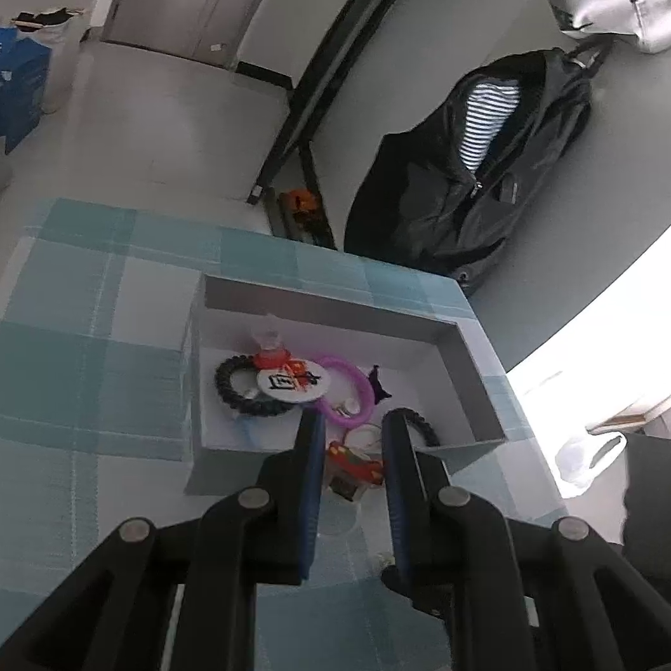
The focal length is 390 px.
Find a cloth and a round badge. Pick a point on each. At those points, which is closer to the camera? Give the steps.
Cloth: at (75, 427), depth ≈ 15.9 cm
Round badge: at (298, 381), depth ≈ 21.9 cm
Depths: 15.9 < 21.9
Closer: cloth
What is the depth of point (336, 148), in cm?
121.8
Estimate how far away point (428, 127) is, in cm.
42.3
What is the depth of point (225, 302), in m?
0.21
